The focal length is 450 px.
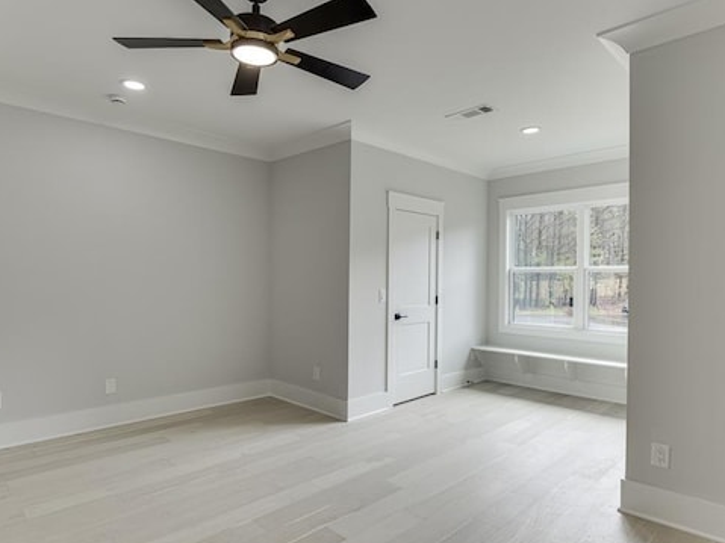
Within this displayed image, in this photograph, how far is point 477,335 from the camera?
19.2 feet

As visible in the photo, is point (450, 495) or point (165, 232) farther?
point (165, 232)

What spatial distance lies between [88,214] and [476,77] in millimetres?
3265

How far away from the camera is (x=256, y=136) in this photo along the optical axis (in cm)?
453

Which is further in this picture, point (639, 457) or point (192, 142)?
point (192, 142)

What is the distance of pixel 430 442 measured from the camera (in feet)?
11.9

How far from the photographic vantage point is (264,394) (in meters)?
4.92

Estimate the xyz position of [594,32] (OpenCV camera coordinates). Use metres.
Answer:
(1.30, -1.34, 2.63)

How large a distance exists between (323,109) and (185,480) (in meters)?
2.97

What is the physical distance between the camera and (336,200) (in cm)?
433

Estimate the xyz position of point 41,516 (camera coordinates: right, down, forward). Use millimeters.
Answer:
(-1748, 1334, 2376)

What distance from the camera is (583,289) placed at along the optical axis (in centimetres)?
526

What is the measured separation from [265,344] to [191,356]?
858 mm

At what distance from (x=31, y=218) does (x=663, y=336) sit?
4401mm

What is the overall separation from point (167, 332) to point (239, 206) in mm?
1490

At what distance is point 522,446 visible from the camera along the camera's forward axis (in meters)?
3.56

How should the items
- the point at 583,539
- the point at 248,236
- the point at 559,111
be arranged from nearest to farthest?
the point at 583,539
the point at 559,111
the point at 248,236

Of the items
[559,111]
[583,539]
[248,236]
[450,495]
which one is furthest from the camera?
[248,236]

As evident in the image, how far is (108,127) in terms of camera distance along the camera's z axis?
3886mm

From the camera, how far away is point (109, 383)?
3.87 m

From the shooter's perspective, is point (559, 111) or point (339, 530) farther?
point (559, 111)

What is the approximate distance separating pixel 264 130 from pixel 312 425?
278 centimetres

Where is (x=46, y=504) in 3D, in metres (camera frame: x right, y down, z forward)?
(-1.81, 1.34, 2.51)
